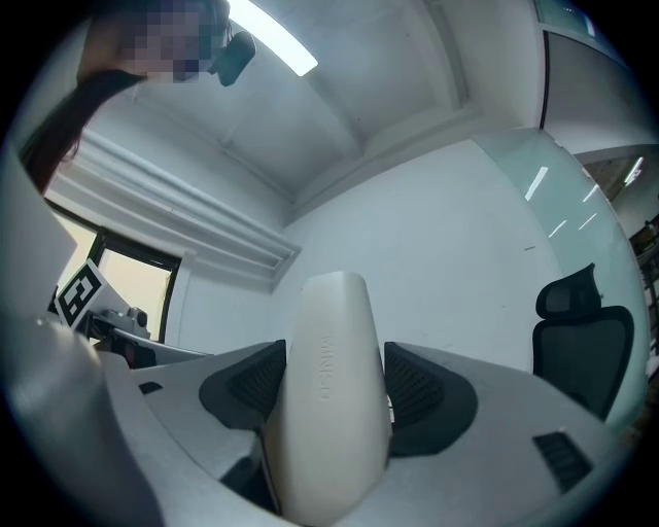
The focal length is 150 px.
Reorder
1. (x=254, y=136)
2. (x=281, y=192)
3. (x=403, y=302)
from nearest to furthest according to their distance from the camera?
1. (x=403, y=302)
2. (x=254, y=136)
3. (x=281, y=192)

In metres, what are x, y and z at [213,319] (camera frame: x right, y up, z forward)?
(-1.243, -0.574, 1.383)

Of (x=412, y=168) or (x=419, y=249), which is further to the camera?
(x=412, y=168)

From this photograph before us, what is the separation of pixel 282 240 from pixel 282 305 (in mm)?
781

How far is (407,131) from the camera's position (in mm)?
1706

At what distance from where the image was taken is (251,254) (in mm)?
2001

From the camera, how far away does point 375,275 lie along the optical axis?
121.5cm

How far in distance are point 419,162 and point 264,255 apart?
2207 millimetres

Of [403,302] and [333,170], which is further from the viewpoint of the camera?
[333,170]

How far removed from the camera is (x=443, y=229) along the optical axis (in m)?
0.996

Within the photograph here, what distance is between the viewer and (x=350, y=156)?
84.33 inches

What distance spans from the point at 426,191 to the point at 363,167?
1.254 m

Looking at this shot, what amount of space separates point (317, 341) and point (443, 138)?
8.646 feet

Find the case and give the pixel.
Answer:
(330,391)

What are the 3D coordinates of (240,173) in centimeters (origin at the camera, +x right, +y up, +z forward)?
(-141.0, 144.0, 203.1)

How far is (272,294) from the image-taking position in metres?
2.051

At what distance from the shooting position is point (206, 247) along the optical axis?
1.535 meters

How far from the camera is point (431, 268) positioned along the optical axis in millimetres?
969
